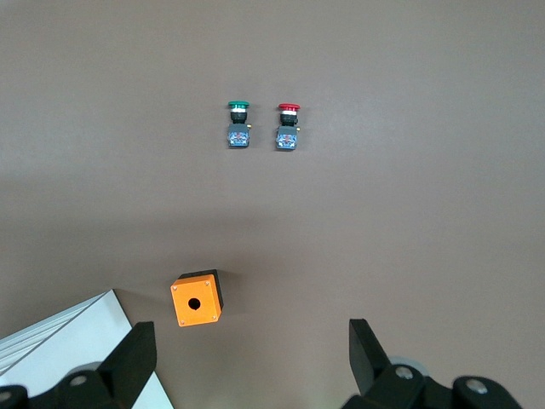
What's the depth to the point at x=529, y=75?
Answer:
Maybe 0.583 m.
What's the camera depth reading for the point at x=465, y=58?
Answer:
The camera is 0.581 m from the point at x=465, y=58.
Would the point at x=152, y=254 be more than 0.29 m from the camera in this shot?
Answer:
Yes.
Quick one: depth of the point at x=404, y=41?
Answer:
0.579 m from the camera.
Guess how far the point at x=283, y=179 is from the lens.
Answer:
Somewhere near 0.618 m.
Depth reading at the point at x=23, y=20?
Answer:
Its depth is about 0.587 m.
